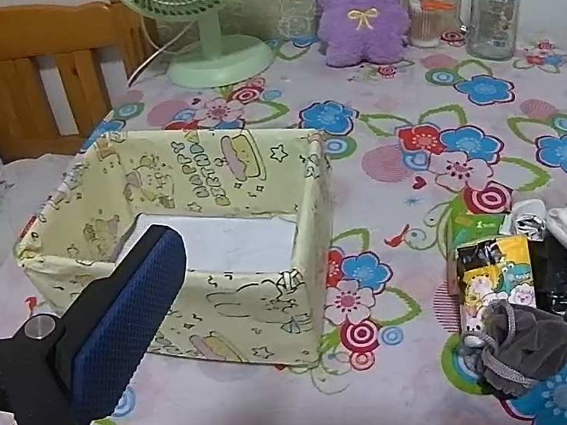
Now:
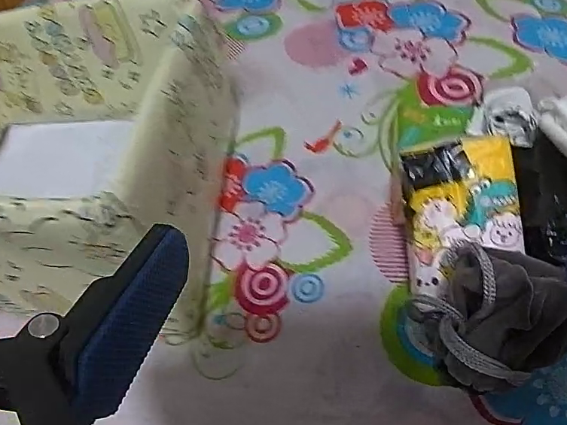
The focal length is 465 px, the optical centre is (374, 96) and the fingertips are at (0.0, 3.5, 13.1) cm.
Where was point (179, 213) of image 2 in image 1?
[317, 285]
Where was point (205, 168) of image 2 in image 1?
[324, 256]
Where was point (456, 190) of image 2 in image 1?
[492, 270]
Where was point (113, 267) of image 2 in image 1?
[285, 316]
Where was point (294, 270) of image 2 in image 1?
[382, 324]
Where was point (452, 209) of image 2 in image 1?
[490, 282]
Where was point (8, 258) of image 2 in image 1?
[195, 311]
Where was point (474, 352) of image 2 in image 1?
[503, 366]
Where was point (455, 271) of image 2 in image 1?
[491, 318]
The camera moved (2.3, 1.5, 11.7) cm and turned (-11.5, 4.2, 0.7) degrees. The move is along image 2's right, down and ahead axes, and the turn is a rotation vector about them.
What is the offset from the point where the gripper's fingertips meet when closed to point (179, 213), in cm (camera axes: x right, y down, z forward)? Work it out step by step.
Same point in image 1: (317, 285)
Lens distortion: too large to triangulate
Estimated depth ≈ 16.9 cm
Right of the camera ≈ -7.7 cm
Down from the camera ≈ 4.6 cm
Offset = (right, down, depth) - fingertips = (-7.7, 4.6, 16.9) - (0.0, 3.5, 13.1) = (-7.7, 1.1, 3.8) cm
Between the fingers? no
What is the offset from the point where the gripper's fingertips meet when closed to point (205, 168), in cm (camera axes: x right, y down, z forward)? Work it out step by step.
Same point in image 1: (324, 256)
Lens distortion: too large to triangulate
Estimated depth ≈ 20.9 cm
Right of the camera ≈ -8.0 cm
Down from the camera ≈ 3.4 cm
Offset = (right, down, depth) - fingertips = (-8.0, 3.4, 20.9) - (0.0, 3.5, 13.1) = (-8.0, -0.1, 7.8) cm
Between the fingers? no
